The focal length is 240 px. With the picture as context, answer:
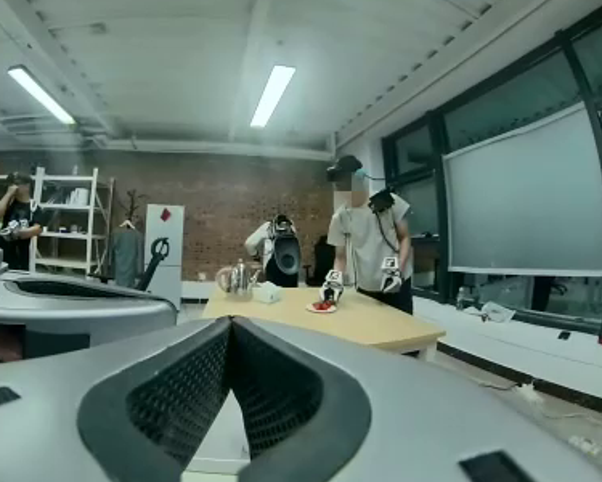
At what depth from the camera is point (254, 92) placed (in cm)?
251.6

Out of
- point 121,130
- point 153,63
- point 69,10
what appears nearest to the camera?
point 69,10

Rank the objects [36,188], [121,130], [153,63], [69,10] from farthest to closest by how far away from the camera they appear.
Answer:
[121,130]
[36,188]
[153,63]
[69,10]

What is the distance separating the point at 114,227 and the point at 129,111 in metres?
1.82

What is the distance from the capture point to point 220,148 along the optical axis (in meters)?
3.33

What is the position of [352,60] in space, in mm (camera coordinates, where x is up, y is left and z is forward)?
(1744, -603, 2064)

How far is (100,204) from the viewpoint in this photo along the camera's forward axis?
2692 millimetres

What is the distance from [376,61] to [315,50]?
0.67 meters

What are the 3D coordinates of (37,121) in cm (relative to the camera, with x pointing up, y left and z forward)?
(158.7, 360.6, 184.6)

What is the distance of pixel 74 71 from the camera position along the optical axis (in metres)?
1.39

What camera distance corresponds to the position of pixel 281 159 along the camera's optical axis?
3966 millimetres

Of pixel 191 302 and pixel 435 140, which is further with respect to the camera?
pixel 191 302

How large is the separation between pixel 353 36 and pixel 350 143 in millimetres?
2005

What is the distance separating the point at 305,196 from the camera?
4.13 metres

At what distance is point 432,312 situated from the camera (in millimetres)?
2639

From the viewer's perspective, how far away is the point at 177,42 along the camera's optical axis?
1.50 meters

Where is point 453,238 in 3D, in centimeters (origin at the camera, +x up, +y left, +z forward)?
(-1.4, -164.9, 256.7)

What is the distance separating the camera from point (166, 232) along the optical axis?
9.446ft

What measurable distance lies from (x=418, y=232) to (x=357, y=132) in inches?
63.34

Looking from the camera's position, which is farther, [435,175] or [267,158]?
[267,158]

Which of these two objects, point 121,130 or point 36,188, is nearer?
point 36,188

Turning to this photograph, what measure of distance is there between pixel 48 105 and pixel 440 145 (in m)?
4.39

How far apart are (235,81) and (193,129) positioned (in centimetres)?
146.5
